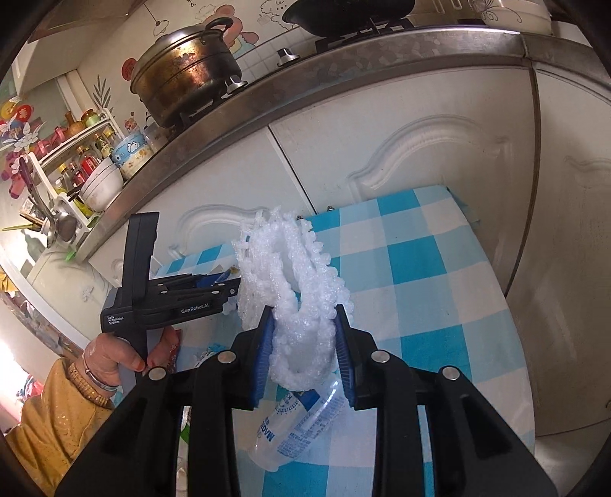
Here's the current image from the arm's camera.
Q: In terms of distance from the camera, does the spot at (353,61) exceed the spot at (222,124)?
A: no
Q: the depth at the spot at (437,82)?
A: 19.9 centimeters
Q: Taking depth into account, what's the distance between the spot at (437,82) and the spot at (353,61)?
A: 11.2 centimeters
Q: how far away is the spot at (157,273) from the spot at (139,178)
A: 25.5 centimeters
Q: Roughly how far is the spot at (475,397) from the spot at (222,124) in the actual scene?
A: 32.7 centimeters
